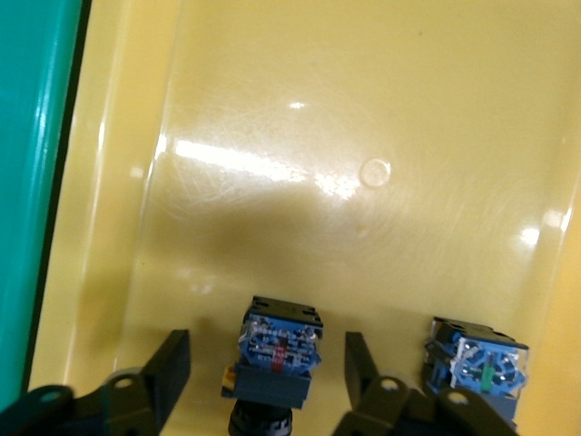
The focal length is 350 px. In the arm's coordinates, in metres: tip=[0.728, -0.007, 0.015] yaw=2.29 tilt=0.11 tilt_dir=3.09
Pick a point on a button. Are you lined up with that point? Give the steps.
Button: pixel (275, 350)
Spot straight below the gripper: (269, 347)
Error right in the image ≈ 0.003 m
Error up in the image ≈ 0.003 m
Image right, in the arm's axes = (cos(yaw), sin(yaw)) = (cos(2.29), sin(2.29)) = (-0.659, 0.752)
Image up, in the arm's axes = (-sin(yaw), cos(yaw)) = (-0.752, -0.659)
Move = error right · image right + error up · image up = 0.003 · (-0.659, 0.752) + 0.003 · (-0.752, -0.659) = (-0.004, 0.000) m
Target = tip + move = (0.728, -0.007) + (-0.004, 0.000) = (0.724, -0.007) m
Distance to move = √((-0.004)² + 0.000²) = 0.004 m
Lined up (within 0.02 m)? 0.004 < 0.02, so yes
